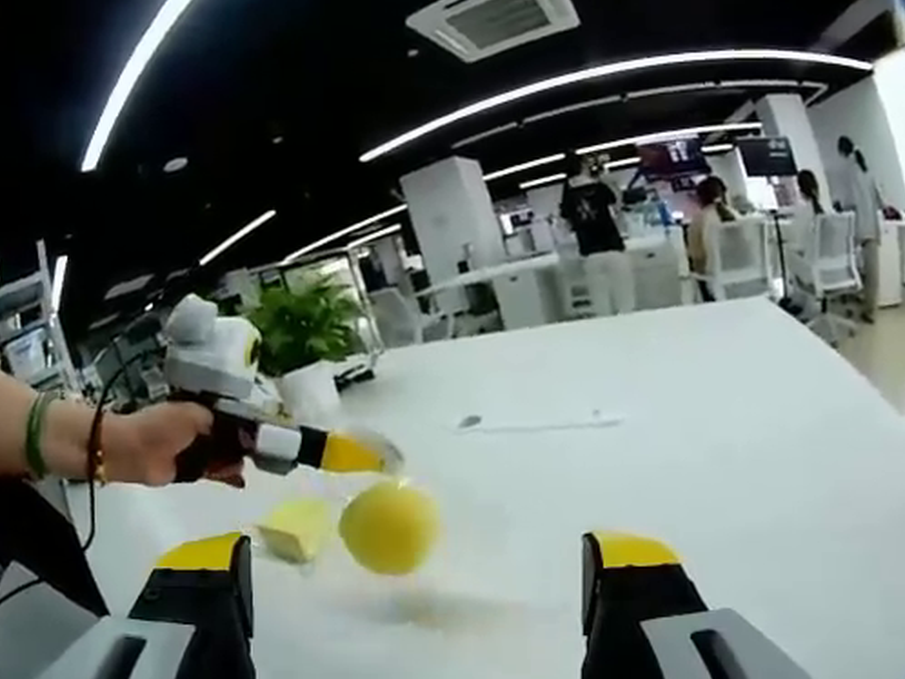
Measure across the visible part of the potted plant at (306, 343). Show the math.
Real size ≈ 30.2 cm
Opposite edges: (300, 287), (315, 414)
Size in pixels = √((315 − 300)² + (414 − 287)²) = 128 px
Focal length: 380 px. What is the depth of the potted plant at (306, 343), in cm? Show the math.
Distance from the camera = focal length × real size ÷ size in pixels = 380 × 30.2 ÷ 128 = 89.7 cm
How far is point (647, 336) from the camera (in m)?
0.745
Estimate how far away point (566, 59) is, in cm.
263.6
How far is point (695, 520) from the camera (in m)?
0.268
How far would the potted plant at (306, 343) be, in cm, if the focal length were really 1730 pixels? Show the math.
Distance from the camera = focal length × real size ÷ size in pixels = 1730 × 30.2 ÷ 128 = 408.2 cm
